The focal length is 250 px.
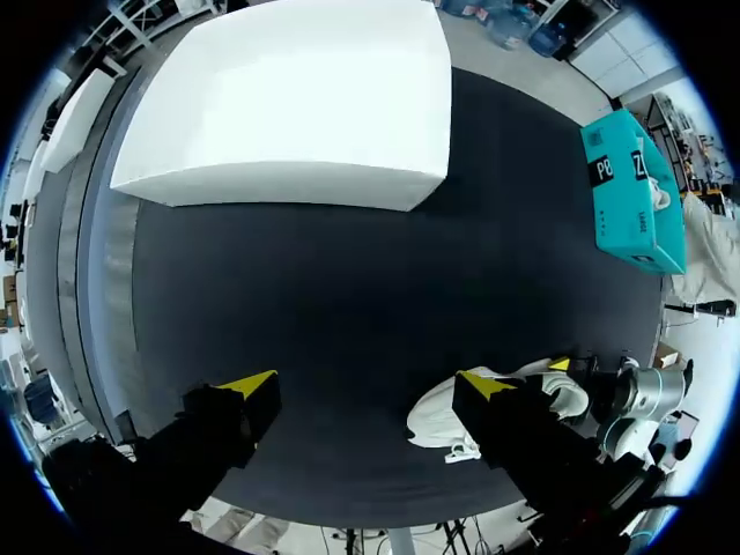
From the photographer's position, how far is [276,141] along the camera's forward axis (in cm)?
15.7

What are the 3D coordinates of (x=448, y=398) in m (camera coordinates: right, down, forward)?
(0.103, 0.147, 0.277)

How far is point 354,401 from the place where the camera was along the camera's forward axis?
322 millimetres

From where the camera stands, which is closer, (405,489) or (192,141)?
(192,141)

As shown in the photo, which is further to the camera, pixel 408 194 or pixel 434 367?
pixel 434 367

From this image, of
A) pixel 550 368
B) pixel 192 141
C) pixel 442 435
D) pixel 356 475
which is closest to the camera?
pixel 192 141

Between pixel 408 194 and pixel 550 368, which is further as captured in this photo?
pixel 550 368

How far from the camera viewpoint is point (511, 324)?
1.065 ft

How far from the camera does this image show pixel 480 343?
32.4 centimetres

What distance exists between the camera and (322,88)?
155 millimetres

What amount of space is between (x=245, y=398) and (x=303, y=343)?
0.253 meters

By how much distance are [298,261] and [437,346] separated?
8.59 inches

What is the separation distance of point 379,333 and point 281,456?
285 millimetres

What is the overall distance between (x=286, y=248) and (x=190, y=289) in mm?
173

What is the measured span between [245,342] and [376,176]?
279mm

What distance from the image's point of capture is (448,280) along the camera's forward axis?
31.6cm

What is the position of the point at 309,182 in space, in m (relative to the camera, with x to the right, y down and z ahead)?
(-0.054, -0.093, 0.208)

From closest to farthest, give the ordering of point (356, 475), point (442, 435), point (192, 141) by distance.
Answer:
point (192, 141), point (442, 435), point (356, 475)

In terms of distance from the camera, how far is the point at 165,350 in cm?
30.5

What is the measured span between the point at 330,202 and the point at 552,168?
1.295ft

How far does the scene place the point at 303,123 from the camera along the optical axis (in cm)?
15.7

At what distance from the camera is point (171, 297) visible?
0.300m

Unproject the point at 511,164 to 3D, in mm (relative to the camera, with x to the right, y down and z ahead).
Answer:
(229, -189, 308)
